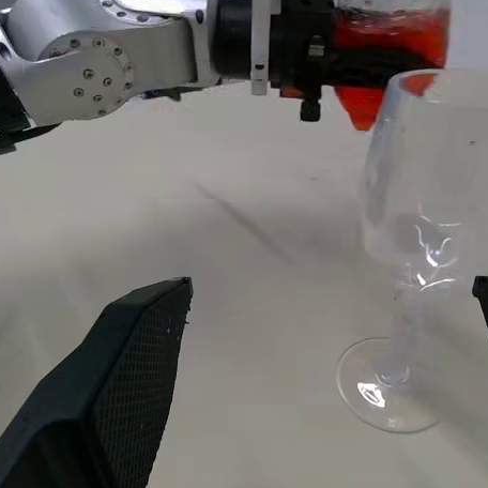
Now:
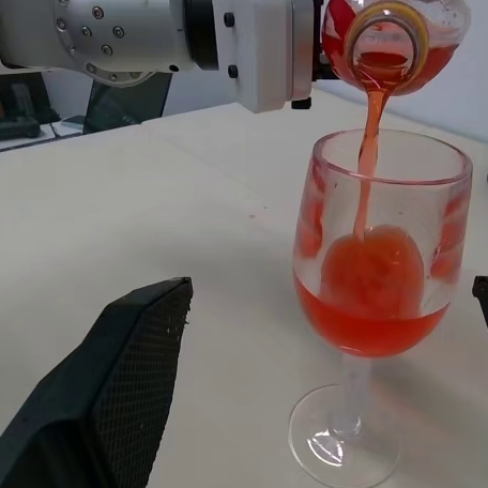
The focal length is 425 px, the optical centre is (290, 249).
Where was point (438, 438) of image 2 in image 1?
[484, 394]
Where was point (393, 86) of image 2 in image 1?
moved
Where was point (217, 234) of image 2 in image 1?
[273, 195]
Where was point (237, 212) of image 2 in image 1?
[292, 176]
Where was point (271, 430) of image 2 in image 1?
[319, 372]
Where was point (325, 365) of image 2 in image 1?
[374, 319]
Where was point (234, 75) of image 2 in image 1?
moved
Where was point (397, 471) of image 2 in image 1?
[441, 419]
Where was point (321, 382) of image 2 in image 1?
[370, 334]
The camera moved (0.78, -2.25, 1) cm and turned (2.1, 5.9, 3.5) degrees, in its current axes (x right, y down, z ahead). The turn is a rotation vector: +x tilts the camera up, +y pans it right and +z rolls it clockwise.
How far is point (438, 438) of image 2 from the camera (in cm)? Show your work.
Match in image 1: (484, 394)
Lens distortion: small
Without the rotation = (484, 394) rotated by (-2.1, -5.9, -3.5) degrees = (444, 395)
Parallax in y = 395 − 438 = -43 px
Pixels from centre = 395 − 249 = 146 px
Depth = (focal length × move down − pixels from centre × move ahead) / parallax = (425 × (-2.25) − 146 × 1) / (-43) = (-956.25 − 146) / (-43) = -1102.25 / (-43) = 25.6 cm
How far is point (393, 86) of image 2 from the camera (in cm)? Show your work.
Match in image 1: it moved, so can't triangulate
Depth ≈ 16.5 cm
